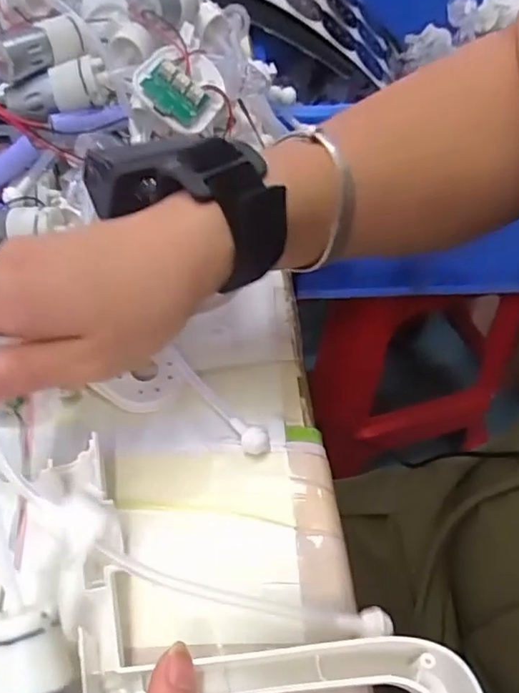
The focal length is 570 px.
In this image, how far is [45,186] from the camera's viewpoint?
380 mm

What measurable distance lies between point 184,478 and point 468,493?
187 millimetres

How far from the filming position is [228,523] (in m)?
0.251

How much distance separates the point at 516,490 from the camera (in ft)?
1.093

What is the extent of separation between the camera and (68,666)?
0.168 meters

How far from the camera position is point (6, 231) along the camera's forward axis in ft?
1.123

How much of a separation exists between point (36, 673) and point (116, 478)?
0.366ft

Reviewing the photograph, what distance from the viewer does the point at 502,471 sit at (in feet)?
1.144

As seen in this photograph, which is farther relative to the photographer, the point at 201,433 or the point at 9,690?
the point at 201,433

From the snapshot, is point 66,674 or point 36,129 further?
point 36,129

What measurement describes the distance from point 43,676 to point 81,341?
11.7 cm

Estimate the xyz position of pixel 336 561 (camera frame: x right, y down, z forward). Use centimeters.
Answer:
(3.4, 9.7, 24.6)

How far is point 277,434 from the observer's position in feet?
0.943

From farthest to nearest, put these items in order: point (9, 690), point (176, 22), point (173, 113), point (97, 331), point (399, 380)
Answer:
point (399, 380)
point (176, 22)
point (173, 113)
point (97, 331)
point (9, 690)

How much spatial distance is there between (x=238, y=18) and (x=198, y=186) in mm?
348

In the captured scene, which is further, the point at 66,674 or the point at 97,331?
the point at 97,331

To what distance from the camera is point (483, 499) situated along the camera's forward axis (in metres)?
0.340

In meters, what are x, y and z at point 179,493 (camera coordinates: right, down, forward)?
(-0.038, 0.072, 0.260)

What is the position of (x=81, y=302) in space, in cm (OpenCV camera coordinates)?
(-6.3, -1.4, 20.0)

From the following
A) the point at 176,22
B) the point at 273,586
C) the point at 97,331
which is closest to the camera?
the point at 97,331

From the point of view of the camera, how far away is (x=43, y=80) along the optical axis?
0.365m

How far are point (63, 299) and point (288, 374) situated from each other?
0.153m

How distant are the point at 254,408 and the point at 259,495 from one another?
5.4 cm
